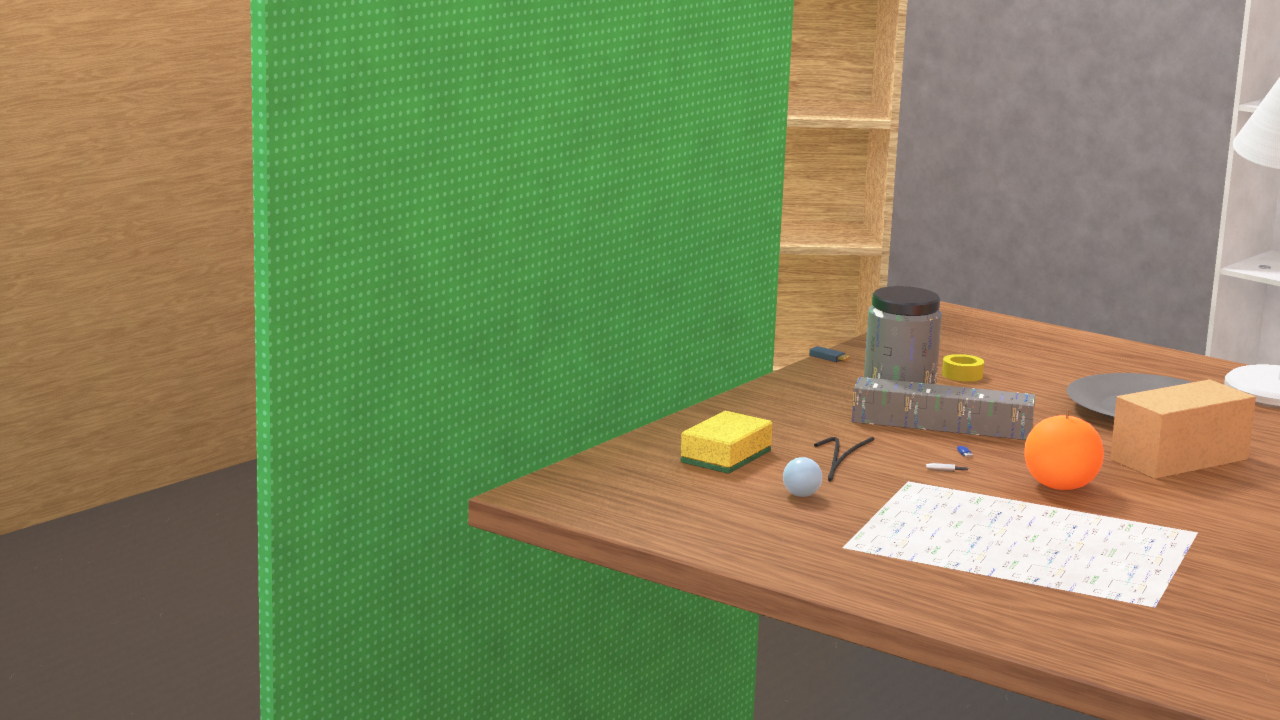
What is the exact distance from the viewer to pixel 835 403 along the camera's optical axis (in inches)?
100.97

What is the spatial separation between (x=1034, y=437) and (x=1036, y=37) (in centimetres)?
383.3

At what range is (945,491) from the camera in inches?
90.43

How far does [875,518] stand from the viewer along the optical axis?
2.215 m

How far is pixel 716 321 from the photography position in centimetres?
305.1

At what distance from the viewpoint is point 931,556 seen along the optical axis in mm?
2124

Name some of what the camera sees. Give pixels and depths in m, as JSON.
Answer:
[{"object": "sponge", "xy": [726, 442], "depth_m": 2.317}]

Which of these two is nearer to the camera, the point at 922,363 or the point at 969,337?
the point at 922,363

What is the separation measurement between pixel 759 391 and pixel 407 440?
1.340 feet

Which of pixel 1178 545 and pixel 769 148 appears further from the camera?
pixel 769 148

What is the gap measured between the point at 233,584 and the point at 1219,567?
249.1cm

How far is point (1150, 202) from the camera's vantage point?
229.87 inches

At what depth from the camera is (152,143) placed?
4.500 metres

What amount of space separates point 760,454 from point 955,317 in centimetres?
64.4

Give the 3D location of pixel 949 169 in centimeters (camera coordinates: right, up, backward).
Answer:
(85.6, 52.7, -622.0)

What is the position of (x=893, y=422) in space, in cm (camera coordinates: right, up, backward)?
(28.1, -6.9, -249.1)

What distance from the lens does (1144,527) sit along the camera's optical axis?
2.219 metres

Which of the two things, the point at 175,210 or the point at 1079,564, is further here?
the point at 175,210
